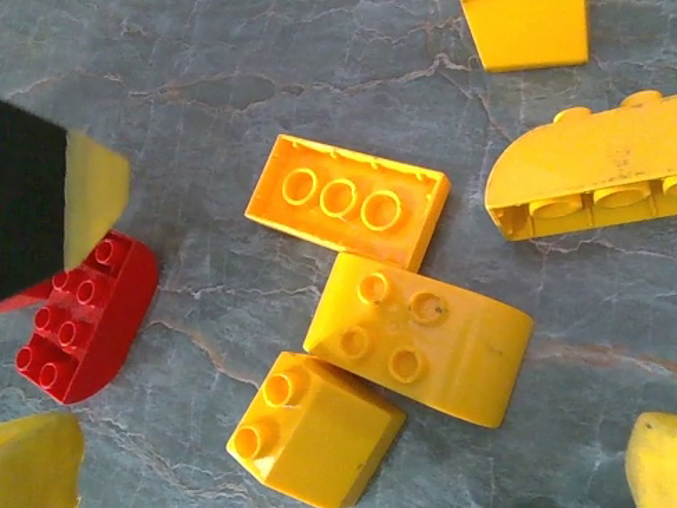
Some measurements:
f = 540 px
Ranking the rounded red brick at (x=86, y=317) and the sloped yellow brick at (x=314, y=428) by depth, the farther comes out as the rounded red brick.
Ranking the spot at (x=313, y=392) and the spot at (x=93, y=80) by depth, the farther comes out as the spot at (x=93, y=80).
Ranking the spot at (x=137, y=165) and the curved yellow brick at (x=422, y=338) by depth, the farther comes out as the spot at (x=137, y=165).
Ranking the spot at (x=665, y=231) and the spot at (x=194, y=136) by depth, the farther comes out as the spot at (x=194, y=136).
